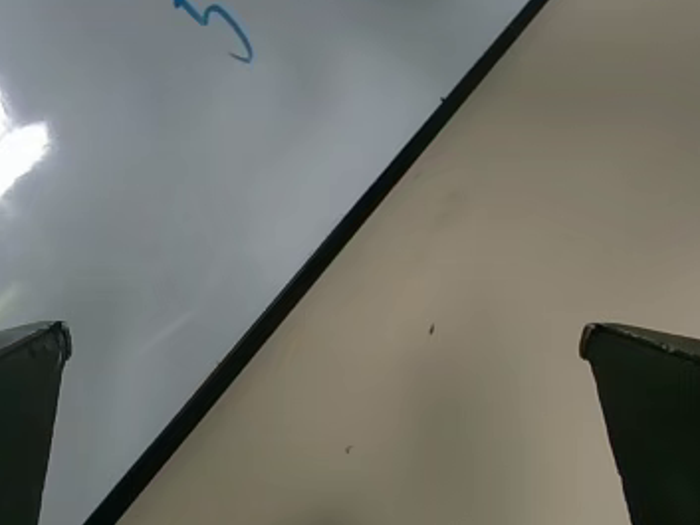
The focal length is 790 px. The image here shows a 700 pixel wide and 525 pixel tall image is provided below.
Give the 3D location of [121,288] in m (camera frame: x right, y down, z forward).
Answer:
(-0.046, 0.005, 0.156)

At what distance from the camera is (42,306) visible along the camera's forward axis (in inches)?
5.76

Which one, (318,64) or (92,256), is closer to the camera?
(92,256)

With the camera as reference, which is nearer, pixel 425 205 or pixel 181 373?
pixel 181 373

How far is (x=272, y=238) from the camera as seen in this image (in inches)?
7.00

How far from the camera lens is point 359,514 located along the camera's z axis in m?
0.158

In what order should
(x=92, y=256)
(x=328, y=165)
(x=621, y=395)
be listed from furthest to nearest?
(x=328, y=165) > (x=92, y=256) > (x=621, y=395)

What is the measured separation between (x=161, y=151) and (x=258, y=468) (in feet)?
0.232

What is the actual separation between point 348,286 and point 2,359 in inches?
4.40

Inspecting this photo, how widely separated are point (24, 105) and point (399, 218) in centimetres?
9.2

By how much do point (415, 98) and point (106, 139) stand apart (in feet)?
0.285

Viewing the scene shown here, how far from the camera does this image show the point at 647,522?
9.2 centimetres

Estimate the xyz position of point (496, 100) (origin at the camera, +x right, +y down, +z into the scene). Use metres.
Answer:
(0.040, -0.045, 0.225)

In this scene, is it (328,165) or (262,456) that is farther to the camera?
(328,165)

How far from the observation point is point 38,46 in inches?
6.13

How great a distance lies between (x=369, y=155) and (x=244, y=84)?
0.037m

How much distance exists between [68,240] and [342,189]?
0.069 meters

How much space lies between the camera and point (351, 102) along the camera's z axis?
19.9 cm

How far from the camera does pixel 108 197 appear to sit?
158 millimetres

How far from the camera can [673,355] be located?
0.291 feet

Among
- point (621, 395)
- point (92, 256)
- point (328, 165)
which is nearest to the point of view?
point (621, 395)

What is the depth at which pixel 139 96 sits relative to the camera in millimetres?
167

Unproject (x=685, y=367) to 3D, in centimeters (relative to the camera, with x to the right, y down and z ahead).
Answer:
(3.5, 1.1, 8.6)
